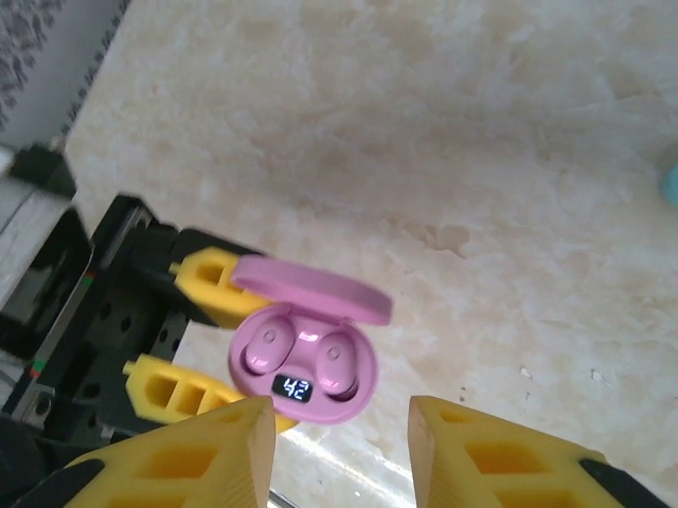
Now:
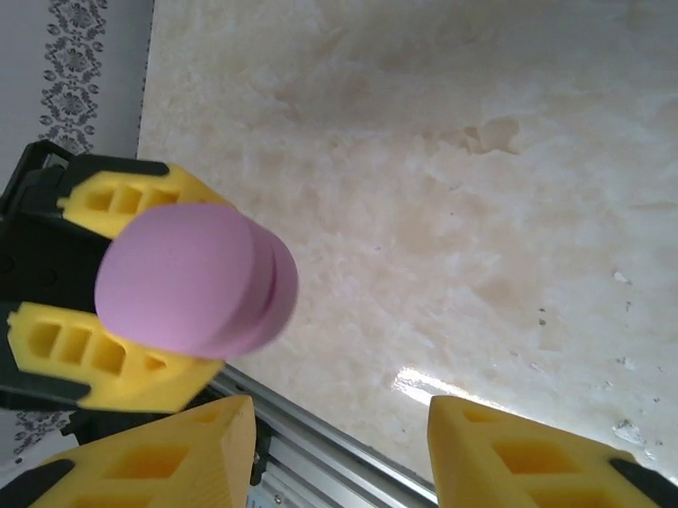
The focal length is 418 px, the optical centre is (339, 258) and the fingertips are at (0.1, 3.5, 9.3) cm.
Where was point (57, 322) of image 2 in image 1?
[175, 377]
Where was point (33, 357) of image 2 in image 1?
[150, 405]
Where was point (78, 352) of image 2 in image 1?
[194, 407]
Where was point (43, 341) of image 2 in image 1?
[159, 392]
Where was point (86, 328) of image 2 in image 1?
[201, 386]
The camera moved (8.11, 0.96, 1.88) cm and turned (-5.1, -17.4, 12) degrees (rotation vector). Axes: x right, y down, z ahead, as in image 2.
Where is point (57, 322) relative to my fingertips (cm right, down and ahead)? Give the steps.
Same point in image 1: (175, 377)
Lens distortion: small
With the camera's turn undone = (175, 377) rotated by (5.1, 17.4, -12) degrees = (333, 348)
Parallax in x = 333 − 57 = 276 px
Pixels from centre = 333 − 339 = -6 px
Depth = (focal length × move right − pixels from centre × move ahead) / parallax = (418 × 8.11 − (-6) × 1.88) / 276 = (3389.98 − (-11.28)) / 276 = 3401.26 / 276 = 12.3 cm
Right of the camera = (x − centre x) × depth / focal length = (57 − 339) × 12.3 / 418 = -8.3 cm
Down from the camera = (y − centre y) × depth / focal length = (322 − 258) × 12.3 / 418 = 1.9 cm
From the fingertips = (right, down, depth) − fingertips = (-8.3, 1.9, 12.3) − (0.1, 3.5, 9.3) = (-8.4, -1.6, 3.0) cm
Would closing now pinch that exact spot? no
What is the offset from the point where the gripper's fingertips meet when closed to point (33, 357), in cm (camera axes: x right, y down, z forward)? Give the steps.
Same point in image 1: (150, 405)
Lens distortion: small
With the camera's turn undone = (150, 405) rotated by (5.1, 17.4, -12) degrees = (317, 375)
Parallax in x = 317 − 33 = 284 px
Pixels from centre = 317 − 339 = -22 px
Depth = (focal length × move right − pixels from centre × move ahead) / parallax = (418 × 8.11 − (-22) × 1.88) / 284 = (3389.98 − (-41.36)) / 284 = 3431.34 / 284 = 12.1 cm
Right of the camera = (x − centre x) × depth / focal length = (33 − 339) × 12.1 / 418 = -8.9 cm
Down from the camera = (y − centre y) × depth / focal length = (357 − 258) × 12.1 / 418 = 2.9 cm
From the fingertips = (right, down, depth) − fingertips = (-8.9, 2.9, 12.1) − (0.1, 3.5, 9.3) = (-9.0, -0.6, 2.8) cm
Would closing now pinch that exact spot? no
